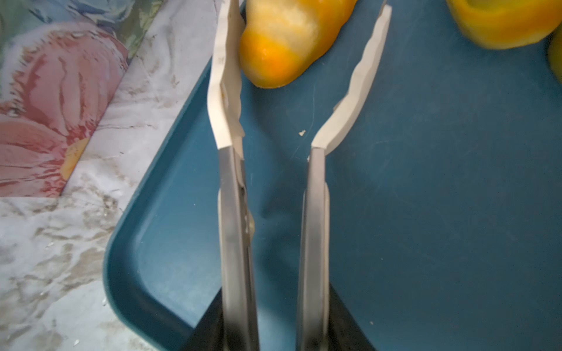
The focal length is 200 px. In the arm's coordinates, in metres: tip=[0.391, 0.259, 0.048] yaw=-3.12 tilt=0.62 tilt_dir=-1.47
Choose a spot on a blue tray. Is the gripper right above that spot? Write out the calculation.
Blue tray: pixel (443, 167)
Where the gripper would land: (276, 270)
Error right in the picture ≈ 0.101 m
Error up in the picture ≈ 0.057 m
Picture right, in the arm's axes = (cos(yaw), sin(yaw)) = (cos(-3.12), sin(-3.12)) = (-1.000, -0.022)
Picture up, in the arm's axes = (-sin(yaw), cos(yaw)) = (0.022, -1.000)
Move = error right · picture right + error up · picture up = 0.101 · (-1.000, -0.022) + 0.057 · (0.022, -1.000) = (-0.100, -0.059) m
Goal = tip + move = (0.391, 0.259) + (-0.100, -0.059) = (0.291, 0.200) m
Length of the move = √((-0.100)² + (-0.059)²) = 0.116 m
Lined up (within 0.02 m)? 0.116 ≥ 0.02, so no
